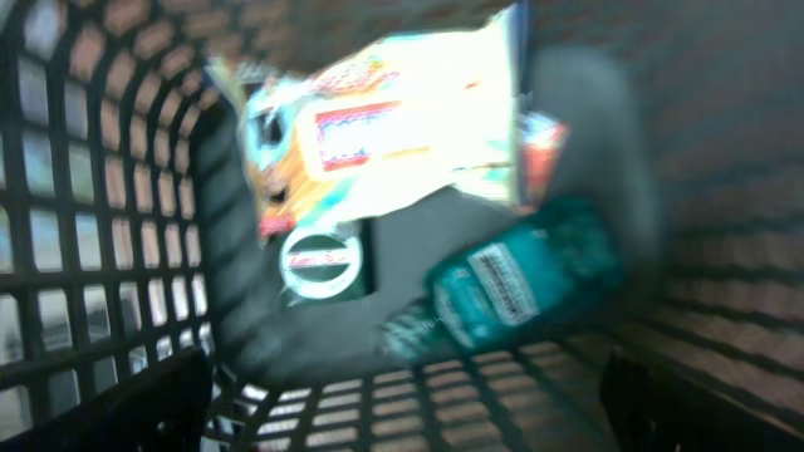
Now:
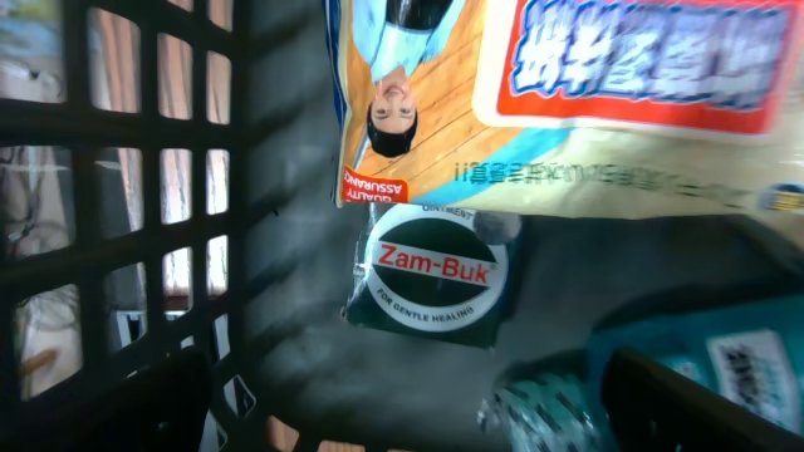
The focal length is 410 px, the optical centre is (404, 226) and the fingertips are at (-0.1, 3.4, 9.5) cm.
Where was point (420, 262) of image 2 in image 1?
[311, 259]
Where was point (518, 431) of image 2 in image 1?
[390, 337]
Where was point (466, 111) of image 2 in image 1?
[306, 176]
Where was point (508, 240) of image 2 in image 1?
[354, 234]
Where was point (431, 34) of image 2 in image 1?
[281, 145]
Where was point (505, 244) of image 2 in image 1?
[353, 236]
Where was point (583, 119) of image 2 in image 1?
[362, 166]
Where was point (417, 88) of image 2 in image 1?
[281, 170]
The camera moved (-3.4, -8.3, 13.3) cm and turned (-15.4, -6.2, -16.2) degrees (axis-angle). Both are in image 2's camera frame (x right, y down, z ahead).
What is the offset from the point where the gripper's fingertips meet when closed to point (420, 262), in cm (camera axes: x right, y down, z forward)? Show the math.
Match in image 1: (311, 259)
Lens distortion: small
Without the rotation = (311, 259) rotated by (15.4, 6.2, 16.2) degrees = (365, 128)
Parallax in y = 128 - 262 = -134 px
Pixels from centre = 128 - 226 = -98 px
Depth = (focal length · move down - pixels from centre · move ahead) / parallax = (410 · (-8.3) - (-98) · 13.3) / (-134) = (-3403 - (-1303.4)) / (-134) = -2099.6 / (-134) = 15.7 cm
Right of the camera = (x - centre x) · depth / focal length = (420 - 404) · 15.7 / 410 = 0.6 cm
Down from the camera = (y - centre y) · depth / focal length = (262 - 226) · 15.7 / 410 = 1.4 cm
From the fingertips = (right, down, depth) - fingertips = (0.6, 1.4, 15.7) - (-0.1, 3.4, 9.5) = (0.7, -2.0, 6.2) cm
Would closing now pinch that exact spot? no
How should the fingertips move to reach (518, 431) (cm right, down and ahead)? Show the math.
Match in image 1: (390, 337)
Lens distortion: small
Without the rotation = (390, 337) rotated by (15.4, 6.2, 16.2) degrees = (420, 224)
Parallax in y = 224 - 431 = -207 px
Pixels from centre = 224 - 226 = -2 px
Depth = (focal length · move down - pixels from centre · move ahead) / parallax = (410 · (-8.3) - (-2) · 13.3) / (-207) = (-3403 - (-26.6)) / (-207) = -3376.4 / (-207) = 16.3 cm
Right of the camera = (x - centre x) · depth / focal length = (518 - 404) · 16.3 / 410 = 4.5 cm
Down from the camera = (y - centre y) · depth / focal length = (431 - 226) · 16.3 / 410 = 8.2 cm
From the fingertips = (right, down, depth) - fingertips = (4.5, 8.2, 16.3) - (-0.1, 3.4, 9.5) = (4.6, 4.8, 6.8) cm
Would closing now pinch that exact spot? no
